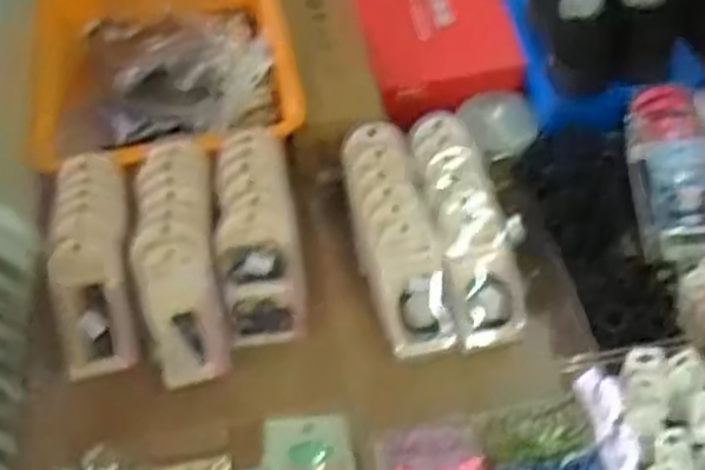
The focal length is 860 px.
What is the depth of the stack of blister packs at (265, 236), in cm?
93.1
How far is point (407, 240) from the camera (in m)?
0.927
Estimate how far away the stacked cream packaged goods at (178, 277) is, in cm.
91.1
